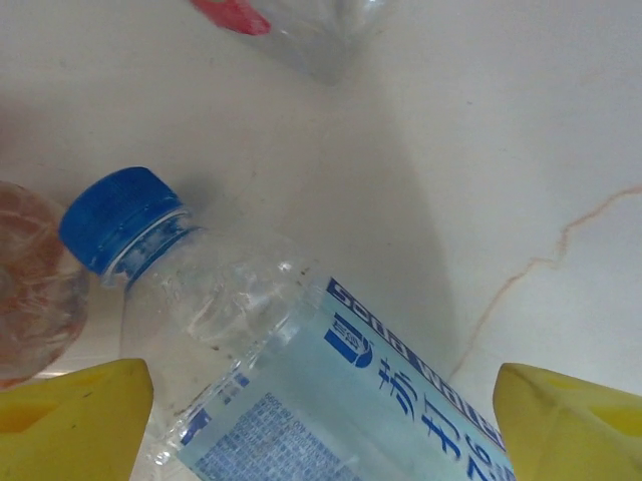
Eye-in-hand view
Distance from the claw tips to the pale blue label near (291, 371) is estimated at 0.01 m.
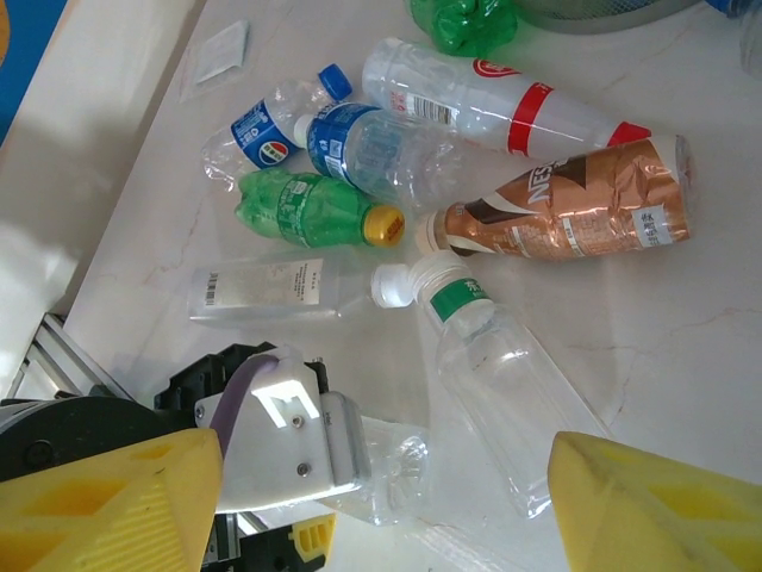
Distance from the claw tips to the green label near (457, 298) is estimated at 0.19 m.
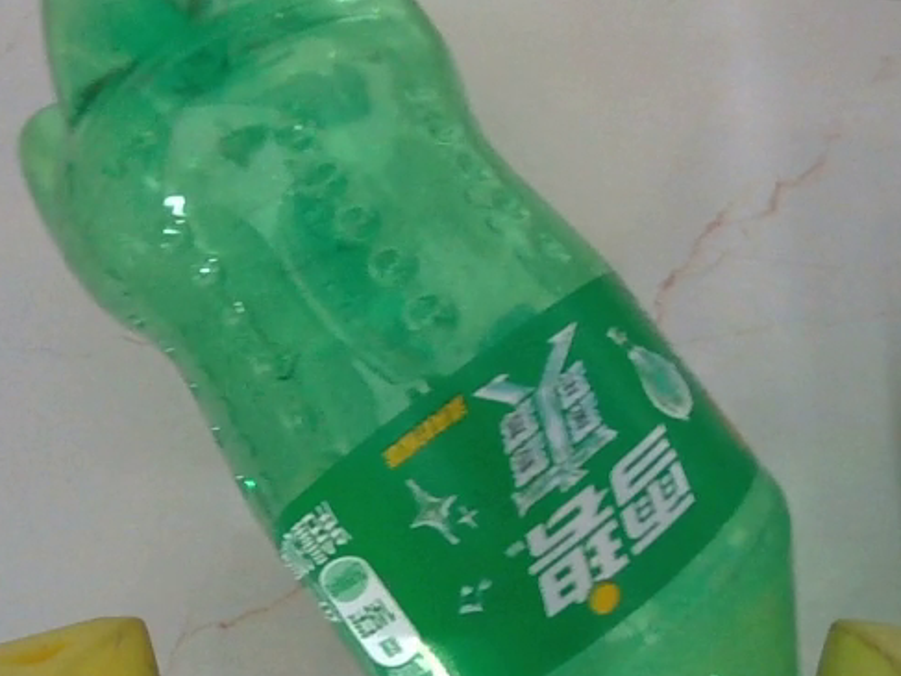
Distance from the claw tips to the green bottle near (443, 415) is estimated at 0.04 m.
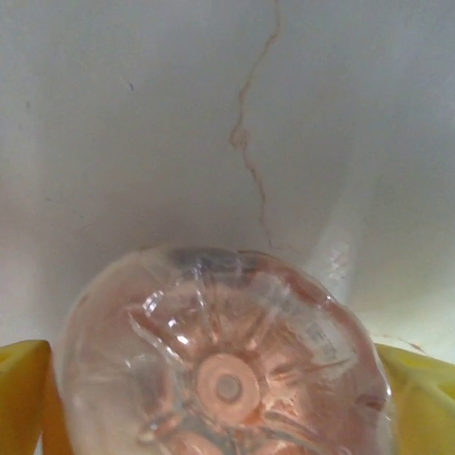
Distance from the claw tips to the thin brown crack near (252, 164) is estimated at 0.05 m.
